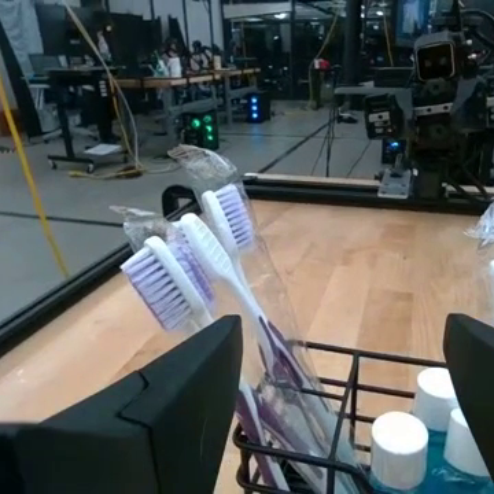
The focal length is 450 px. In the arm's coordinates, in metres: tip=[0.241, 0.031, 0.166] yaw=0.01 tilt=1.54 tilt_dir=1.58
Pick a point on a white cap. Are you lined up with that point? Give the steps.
White cap: at (398, 452)
Going straight down, the gripper lands: below the picture
Gap right in the picture ≈ 0.027 m
Gap up in the picture ≈ 0.035 m
Picture right, in the arm's axes = (cos(yaw), sin(yaw)) = (cos(0.01), sin(0.01)) = (1.000, 0.010)
Picture up, in the arm's axes = (-sin(yaw), cos(yaw)) = (-0.010, 1.000)
Move = gap right · picture right + gap up · picture up = 0.027 · (1.000, 0.010) + 0.035 · (-0.010, 1.000) = (0.027, 0.035) m
Target = tip + move = (0.241, 0.031) + (0.027, 0.035) = (0.268, 0.066) m
Length of the move = √(0.027² + 0.035²) = 0.044 m
Lined up (within 0.02 m)? 0.044 ≥ 0.02, so no
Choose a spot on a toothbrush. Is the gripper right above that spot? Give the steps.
Toothbrush: at (163, 273)
Going straight down, the gripper lands: below the picture
Gap right in the picture ≈ -0.055 m
Gap up in the picture ≈ 0.038 m
Picture right, in the arm's axes = (cos(yaw), sin(yaw)) = (cos(0.01), sin(0.01)) = (1.000, 0.010)
Picture up, in the arm's axes = (-sin(yaw), cos(yaw)) = (-0.010, 1.000)
Move = gap right · picture right + gap up · picture up = -0.055 · (1.000, 0.010) + 0.038 · (-0.010, 1.000) = (-0.055, 0.037) m
Target = tip + move = (0.241, 0.031) + (-0.055, 0.037) = (0.186, 0.068) m
Length of the move = √((-0.055)² + 0.037²) = 0.066 m
Lined up (within 0.02 m)? 0.066 ≥ 0.02, so no
